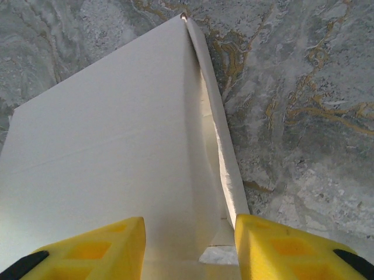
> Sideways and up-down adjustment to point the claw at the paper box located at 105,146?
left 5.4 cm / up 0.5 cm
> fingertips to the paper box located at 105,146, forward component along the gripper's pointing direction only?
6.3 cm
